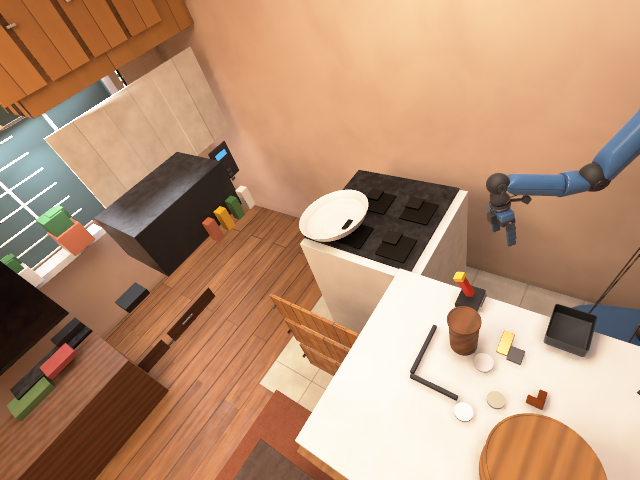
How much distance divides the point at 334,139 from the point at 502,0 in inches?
47.40

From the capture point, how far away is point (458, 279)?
1.34m

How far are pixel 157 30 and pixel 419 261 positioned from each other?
6.573 ft

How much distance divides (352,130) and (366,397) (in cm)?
156.1

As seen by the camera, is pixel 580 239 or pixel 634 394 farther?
pixel 580 239

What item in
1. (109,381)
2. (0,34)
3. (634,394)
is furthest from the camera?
(109,381)

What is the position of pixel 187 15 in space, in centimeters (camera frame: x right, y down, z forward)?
(-82.1, -139.1, 233.1)

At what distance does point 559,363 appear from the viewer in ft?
3.91

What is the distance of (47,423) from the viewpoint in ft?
6.75

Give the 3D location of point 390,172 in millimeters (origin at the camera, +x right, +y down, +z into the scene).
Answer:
(440, -422, 2350)

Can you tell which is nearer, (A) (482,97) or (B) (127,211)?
(A) (482,97)

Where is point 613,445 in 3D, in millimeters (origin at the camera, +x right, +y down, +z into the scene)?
(794, 556, 1018)

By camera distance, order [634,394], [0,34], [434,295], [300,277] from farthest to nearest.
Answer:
[300,277]
[0,34]
[434,295]
[634,394]

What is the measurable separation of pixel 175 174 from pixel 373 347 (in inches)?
55.56

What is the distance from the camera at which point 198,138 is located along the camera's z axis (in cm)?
263.3

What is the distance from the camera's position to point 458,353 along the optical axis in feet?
4.22

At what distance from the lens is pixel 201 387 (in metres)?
2.48

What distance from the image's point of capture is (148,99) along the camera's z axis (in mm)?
2284

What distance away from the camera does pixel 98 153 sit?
7.011 feet

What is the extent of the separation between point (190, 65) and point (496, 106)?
6.163ft

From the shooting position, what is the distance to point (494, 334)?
4.292 feet

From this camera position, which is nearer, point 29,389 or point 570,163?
point 570,163

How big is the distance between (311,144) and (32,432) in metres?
2.33
